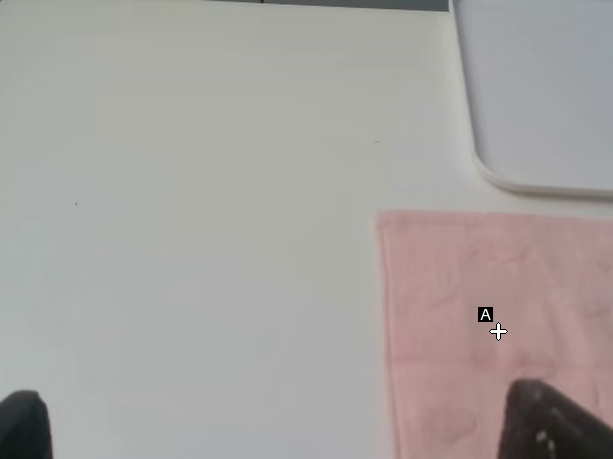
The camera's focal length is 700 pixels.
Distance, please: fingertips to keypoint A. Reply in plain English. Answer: Distance from the claw tips to keypoint A is estimated at 28.8 cm.
